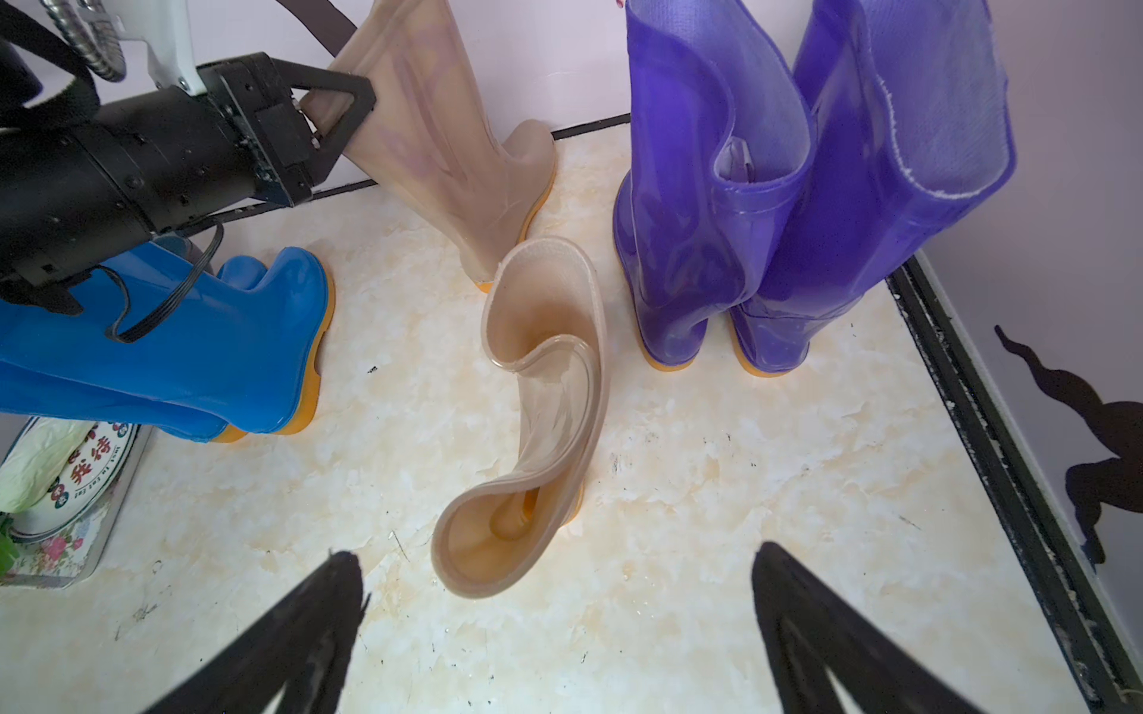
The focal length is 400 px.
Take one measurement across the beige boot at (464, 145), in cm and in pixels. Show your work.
Actual span ≈ 25.3 cm
Opposite edges: (353, 35), (534, 213)
Span in pixels = √((534 - 353)² + (213 - 35)²) = 254 px
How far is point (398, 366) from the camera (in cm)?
48.7
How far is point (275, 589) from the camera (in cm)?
41.3
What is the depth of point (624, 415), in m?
0.41
